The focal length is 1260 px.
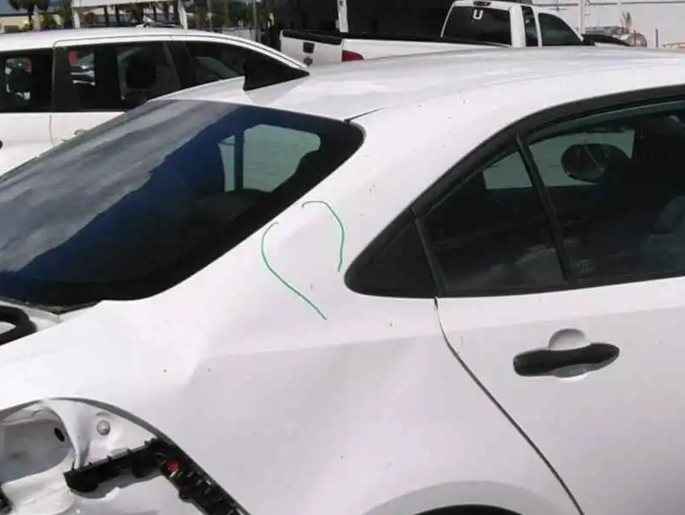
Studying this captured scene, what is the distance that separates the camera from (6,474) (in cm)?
240

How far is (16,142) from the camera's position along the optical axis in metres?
9.15

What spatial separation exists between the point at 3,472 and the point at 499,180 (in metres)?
1.25

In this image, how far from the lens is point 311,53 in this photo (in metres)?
4.70

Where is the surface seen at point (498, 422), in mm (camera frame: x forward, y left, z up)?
(2681, -335, -353)

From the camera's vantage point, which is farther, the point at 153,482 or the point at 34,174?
the point at 34,174

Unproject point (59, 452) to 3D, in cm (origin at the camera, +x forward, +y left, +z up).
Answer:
(238, 52, -36)

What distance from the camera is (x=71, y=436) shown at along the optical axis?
7.66ft

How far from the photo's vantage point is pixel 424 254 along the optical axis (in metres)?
2.76

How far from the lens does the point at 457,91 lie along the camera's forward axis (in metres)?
3.07

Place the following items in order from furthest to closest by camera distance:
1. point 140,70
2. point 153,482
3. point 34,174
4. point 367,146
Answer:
point 140,70 > point 34,174 > point 367,146 > point 153,482

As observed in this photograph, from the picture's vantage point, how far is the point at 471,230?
2842mm

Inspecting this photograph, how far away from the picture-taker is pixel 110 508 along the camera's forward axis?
2346 millimetres

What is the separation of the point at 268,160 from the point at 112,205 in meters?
0.42

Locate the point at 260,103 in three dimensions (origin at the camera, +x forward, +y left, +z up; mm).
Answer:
(3311, 202, 387)

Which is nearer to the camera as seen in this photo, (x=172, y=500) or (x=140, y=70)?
(x=172, y=500)

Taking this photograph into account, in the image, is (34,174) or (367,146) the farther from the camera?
(34,174)

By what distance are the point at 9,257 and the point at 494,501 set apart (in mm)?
1285

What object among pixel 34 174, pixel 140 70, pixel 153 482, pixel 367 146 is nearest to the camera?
pixel 153 482

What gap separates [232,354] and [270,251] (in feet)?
0.85

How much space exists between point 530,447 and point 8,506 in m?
1.08

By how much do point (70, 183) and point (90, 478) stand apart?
1.26 meters

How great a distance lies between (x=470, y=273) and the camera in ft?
9.18
